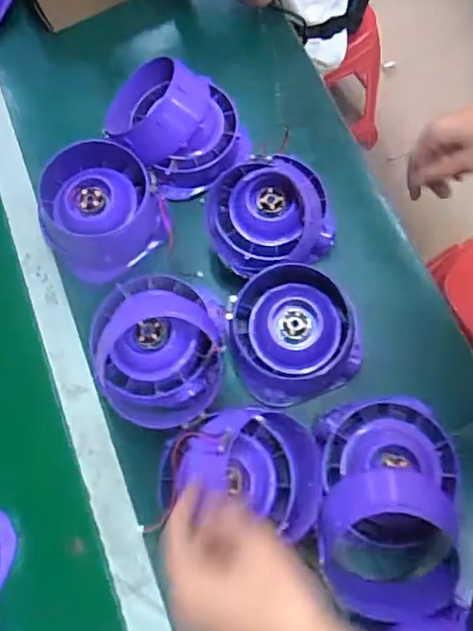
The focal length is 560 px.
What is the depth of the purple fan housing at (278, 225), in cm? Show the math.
Edge pixels: (206, 229), (328, 199)
True size ≈ 14.3 cm
Apparent size = sqrt((328 - 206)^2 + (229 - 199)^2) = 126 px
Distance = focal length * true size / apparent size = 560 * 14.3 / 126 = 63.6 cm
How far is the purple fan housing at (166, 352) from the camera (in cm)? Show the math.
Edge pixels: (157, 274), (157, 431)
True size ≈ 16.8 cm
Apparent size = 431 - 274 = 157 px
Distance = focal length * true size / apparent size = 560 * 16.8 / 157 = 59.9 cm
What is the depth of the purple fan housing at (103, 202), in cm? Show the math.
Edge pixels: (64, 149), (132, 270)
True size ≈ 15.8 cm
Apparent size = sqrt((132 - 64)^2 + (270 - 149)^2) = 139 px
Distance = focal length * true size / apparent size = 560 * 15.8 / 139 = 63.7 cm
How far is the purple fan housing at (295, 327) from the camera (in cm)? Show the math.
Edge pixels: (295, 264), (295, 404)
True size ≈ 14.8 cm
Apparent size = 404 - 264 = 140 px
Distance = focal length * true size / apparent size = 560 * 14.8 / 140 = 59.2 cm
